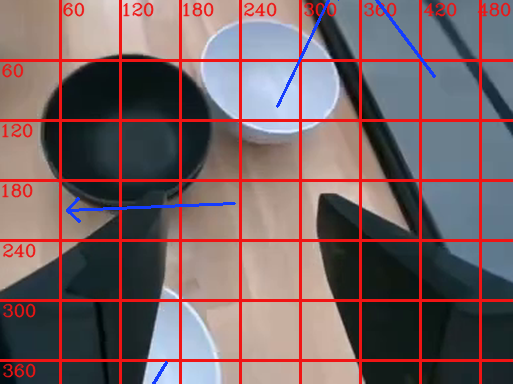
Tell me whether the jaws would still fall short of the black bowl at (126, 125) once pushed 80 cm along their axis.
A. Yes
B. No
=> B. No
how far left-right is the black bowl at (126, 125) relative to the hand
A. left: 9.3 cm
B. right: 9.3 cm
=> A. left: 9.3 cm
